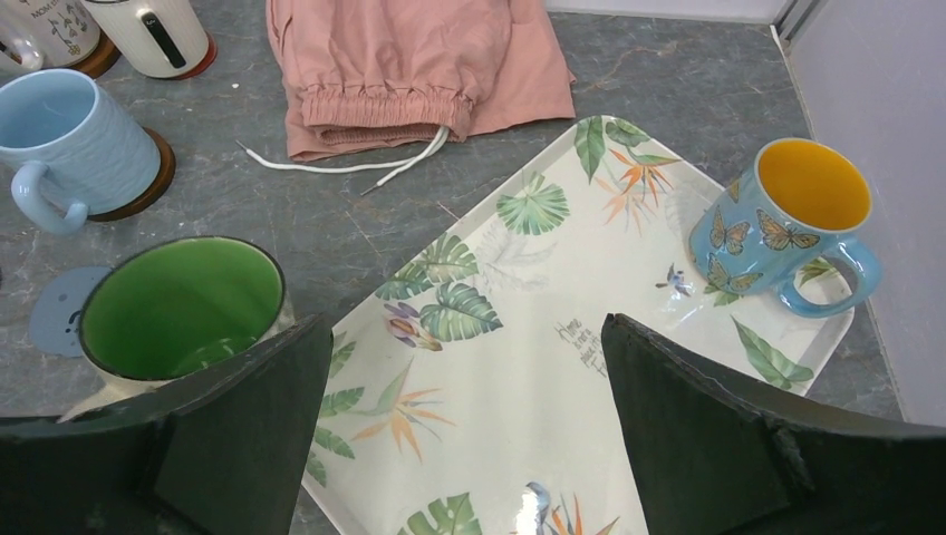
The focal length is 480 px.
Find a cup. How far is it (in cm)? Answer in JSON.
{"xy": [787, 216], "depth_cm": 33.1}
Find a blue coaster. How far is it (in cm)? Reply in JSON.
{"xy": [54, 318], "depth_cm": 41.2}
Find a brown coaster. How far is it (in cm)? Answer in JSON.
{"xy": [155, 190], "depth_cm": 46.1}
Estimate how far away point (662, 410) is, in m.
0.104
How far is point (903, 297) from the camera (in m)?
0.446
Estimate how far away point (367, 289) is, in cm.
43.2
